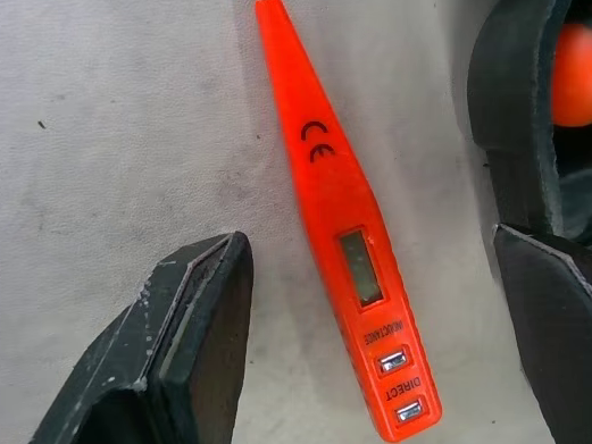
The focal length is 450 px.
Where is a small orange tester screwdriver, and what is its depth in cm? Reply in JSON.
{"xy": [340, 207], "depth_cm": 10.0}
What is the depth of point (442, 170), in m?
0.119
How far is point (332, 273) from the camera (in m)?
0.102
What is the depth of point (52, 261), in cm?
9.1
